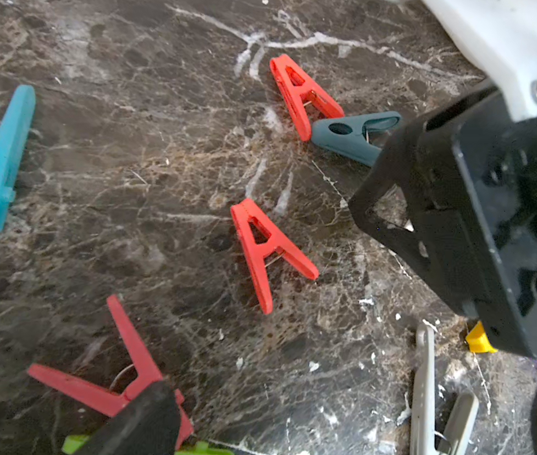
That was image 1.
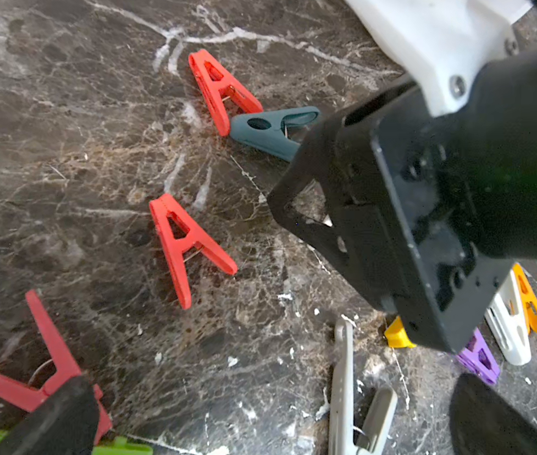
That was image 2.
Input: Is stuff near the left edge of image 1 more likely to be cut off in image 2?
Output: yes
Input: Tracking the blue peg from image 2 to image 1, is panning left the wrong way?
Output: yes
